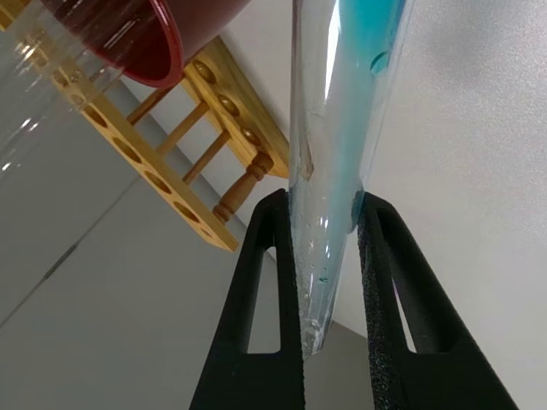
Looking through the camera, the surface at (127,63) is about 0.175 m away.
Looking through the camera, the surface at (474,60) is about 0.187 m away.
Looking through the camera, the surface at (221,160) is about 0.481 m away.
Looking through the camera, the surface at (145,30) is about 0.172 m away.
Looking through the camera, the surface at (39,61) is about 0.174 m away.
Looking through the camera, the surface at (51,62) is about 0.174 m away.
